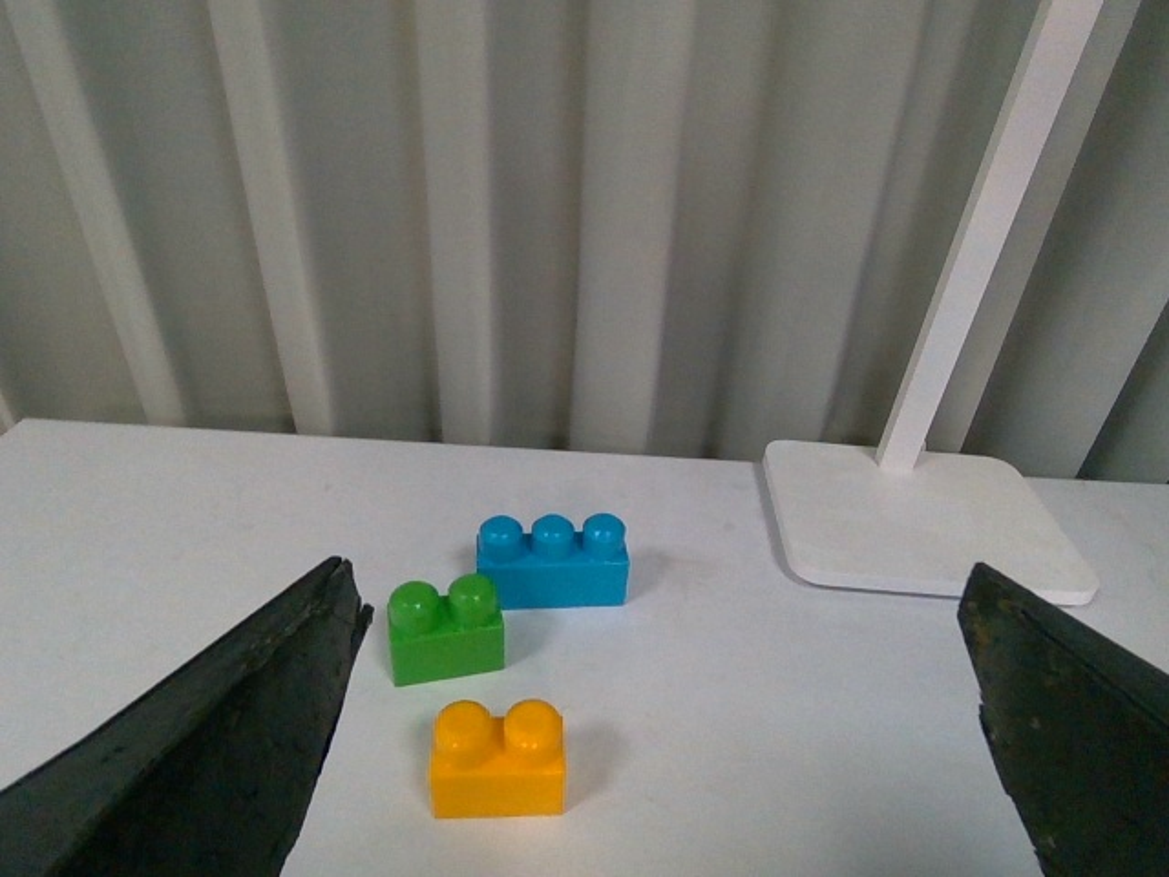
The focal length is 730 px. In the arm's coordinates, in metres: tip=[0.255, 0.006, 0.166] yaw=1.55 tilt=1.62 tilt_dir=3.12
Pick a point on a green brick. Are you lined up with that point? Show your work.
Green brick: at (444, 629)
Going straight down, the gripper lands: below the image
Gap right in the image ≈ -0.081 m
Gap up in the image ≈ 0.235 m
Image right, in the arm's axes = (cos(yaw), sin(yaw)) = (cos(1.55), sin(1.55)) = (0.021, 1.000)
Image up, in the arm's axes = (-sin(yaw), cos(yaw)) = (-1.000, 0.021)
Move = gap right * image right + gap up * image up = -0.081 * (0.021, 1.000) + 0.235 * (-1.000, 0.021) = (-0.237, -0.076) m
Goal = tip + move = (0.255, 0.006) + (-0.237, -0.076) = (0.018, -0.070) m
Length of the move = sqrt((-0.237)^2 + (-0.076)^2) = 0.249 m
Lined up (within 0.02 m)? 0.249 >= 0.02, so no
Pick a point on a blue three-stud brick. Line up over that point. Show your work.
Blue three-stud brick: at (552, 558)
Going straight down, the gripper lands: below the image
Gap right in the image ≈ -0.022 m
Gap up in the image ≈ 0.299 m
Image right, in the arm's axes = (cos(yaw), sin(yaw)) = (cos(1.55), sin(1.55)) = (0.021, 1.000)
Image up, in the arm's axes = (-sin(yaw), cos(yaw)) = (-1.000, 0.021)
Move = gap right * image right + gap up * image up = -0.022 * (0.021, 1.000) + 0.299 * (-1.000, 0.021) = (-0.299, -0.016) m
Goal = tip + move = (0.255, 0.006) + (-0.299, -0.016) = (-0.044, -0.010) m
Length of the move = sqrt((-0.299)^2 + (-0.016)^2) = 0.299 m
Lined up before moving (within 0.02 m)? 0.299 >= 0.02, so no
